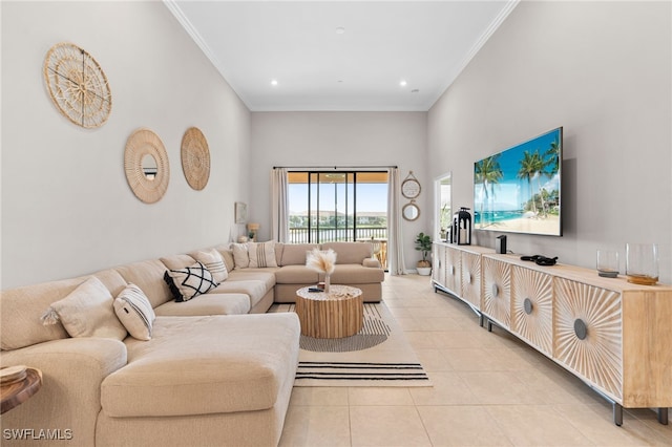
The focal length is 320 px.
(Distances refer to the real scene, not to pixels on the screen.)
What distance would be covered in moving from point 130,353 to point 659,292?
291cm

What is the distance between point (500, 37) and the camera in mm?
3828

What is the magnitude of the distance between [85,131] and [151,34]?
1441 millimetres

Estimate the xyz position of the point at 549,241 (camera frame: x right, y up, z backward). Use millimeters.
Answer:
(1969, -169, -2973)

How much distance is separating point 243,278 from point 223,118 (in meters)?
2.77

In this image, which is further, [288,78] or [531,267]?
[288,78]

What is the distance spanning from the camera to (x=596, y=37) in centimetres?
245

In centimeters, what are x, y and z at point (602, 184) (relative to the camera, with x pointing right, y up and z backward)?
(200, 30, -242)

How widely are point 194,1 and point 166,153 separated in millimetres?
1695

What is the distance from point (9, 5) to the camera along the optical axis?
1817 millimetres

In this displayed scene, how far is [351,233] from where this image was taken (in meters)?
7.14

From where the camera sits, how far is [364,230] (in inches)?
283

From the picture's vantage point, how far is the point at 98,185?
2.48m

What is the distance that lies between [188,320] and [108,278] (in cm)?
62

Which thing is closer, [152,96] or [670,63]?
[670,63]

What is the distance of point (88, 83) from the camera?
7.75 feet

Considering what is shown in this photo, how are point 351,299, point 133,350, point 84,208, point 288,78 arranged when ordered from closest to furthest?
point 133,350
point 84,208
point 351,299
point 288,78

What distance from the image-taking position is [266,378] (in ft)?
4.94

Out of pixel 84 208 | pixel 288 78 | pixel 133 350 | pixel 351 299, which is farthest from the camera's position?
pixel 288 78

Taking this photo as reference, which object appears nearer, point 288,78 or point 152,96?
point 152,96

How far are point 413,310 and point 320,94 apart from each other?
4.33 meters

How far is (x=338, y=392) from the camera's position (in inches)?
87.2

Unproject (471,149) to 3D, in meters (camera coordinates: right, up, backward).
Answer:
(1.97, 1.07, -4.67)
